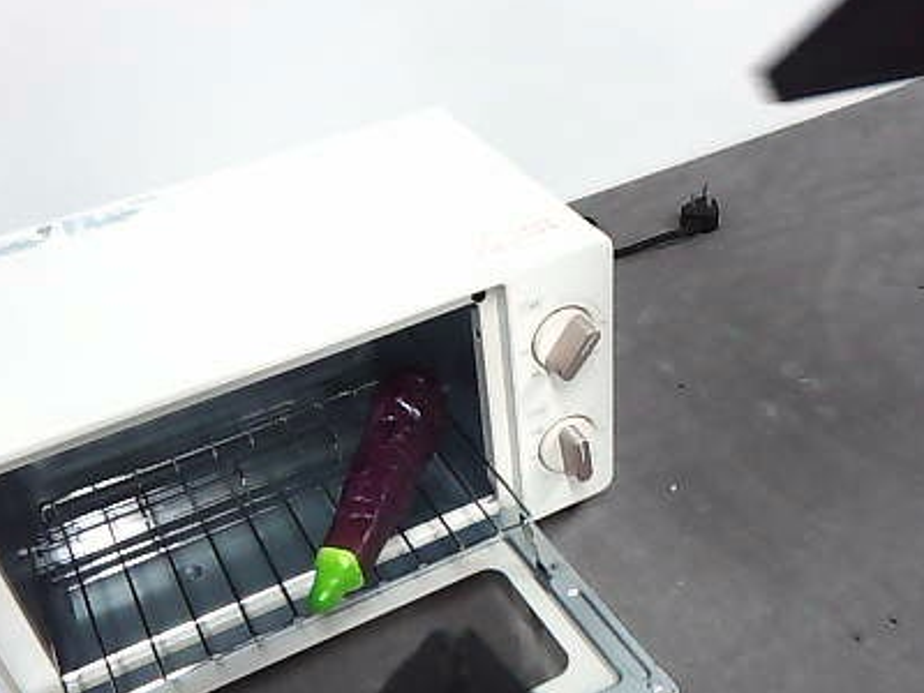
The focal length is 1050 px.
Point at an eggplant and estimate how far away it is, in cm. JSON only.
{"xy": [405, 423], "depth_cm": 57.1}
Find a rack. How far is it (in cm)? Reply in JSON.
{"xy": [169, 562], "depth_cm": 63.6}
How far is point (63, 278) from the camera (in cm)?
55.1
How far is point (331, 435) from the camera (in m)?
0.690
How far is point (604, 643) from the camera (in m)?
0.540
